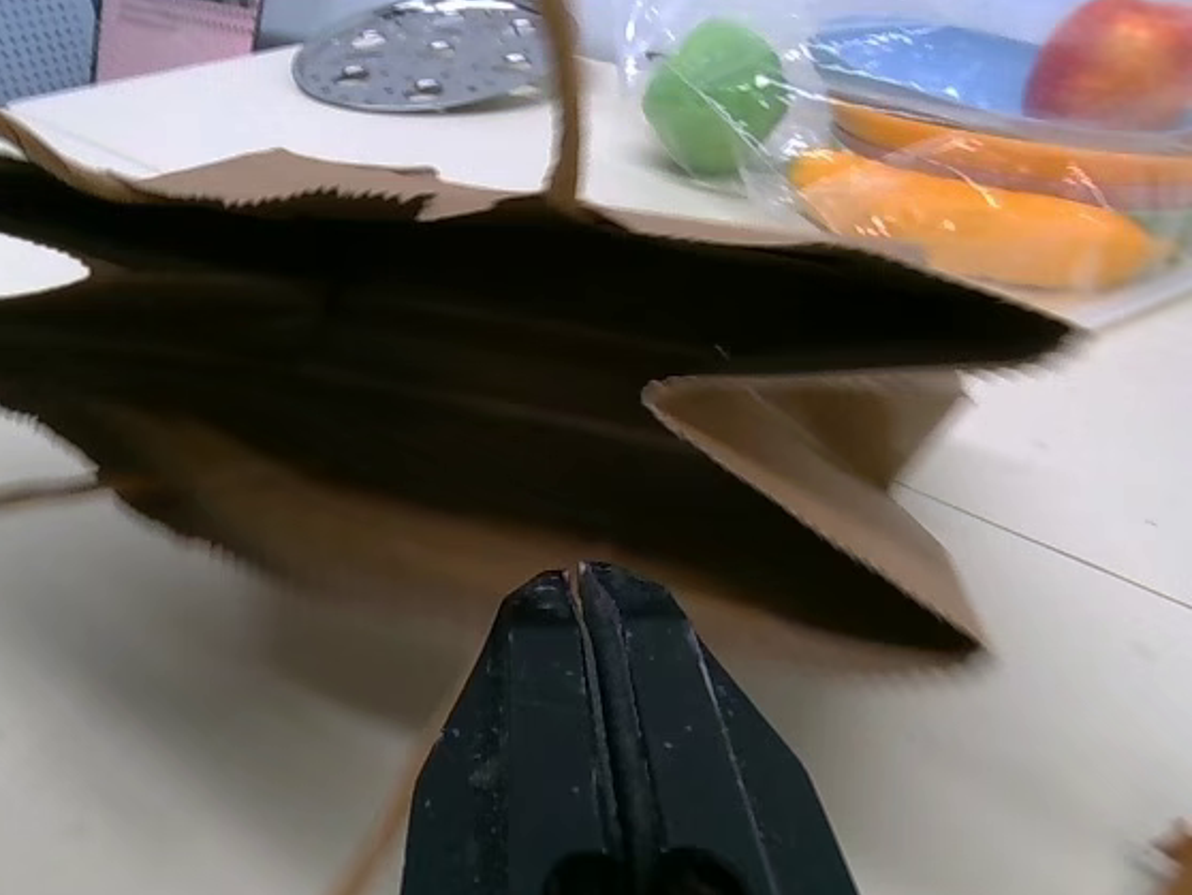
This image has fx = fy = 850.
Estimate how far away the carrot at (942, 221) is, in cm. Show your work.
Actual span ~ 15.0 cm
Edges: (799, 190), (1148, 266)
Span in the image = sqrt((1148 - 799)**2 + (266 - 190)**2) = 357 px
Depth = focal length * actual span / span in the image = 850 * 15.0 / 357 = 35.7 cm
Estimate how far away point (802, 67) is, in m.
0.407
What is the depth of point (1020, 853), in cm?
16.4
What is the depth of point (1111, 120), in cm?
36.2
